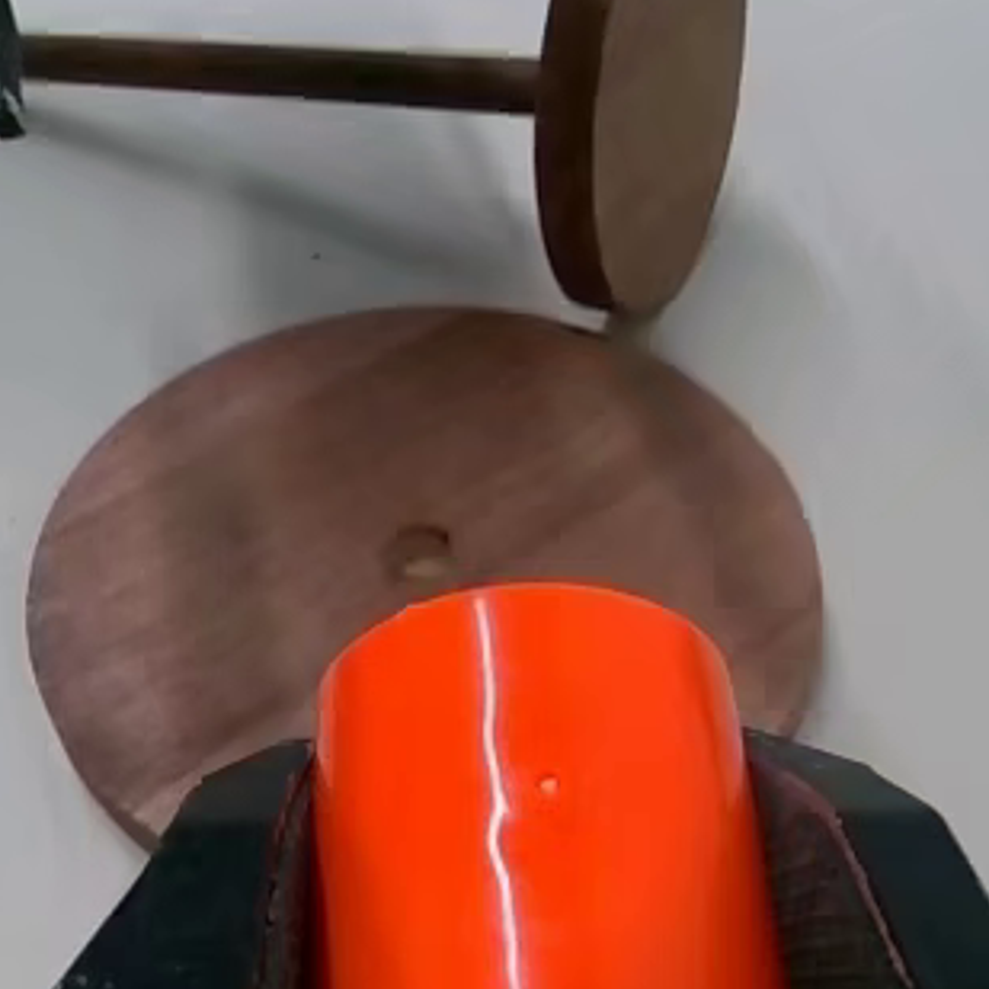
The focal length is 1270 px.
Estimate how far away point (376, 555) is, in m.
0.220
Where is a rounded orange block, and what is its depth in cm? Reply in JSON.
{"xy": [548, 856], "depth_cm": 7.7}
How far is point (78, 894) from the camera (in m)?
0.197
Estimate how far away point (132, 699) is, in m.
0.205
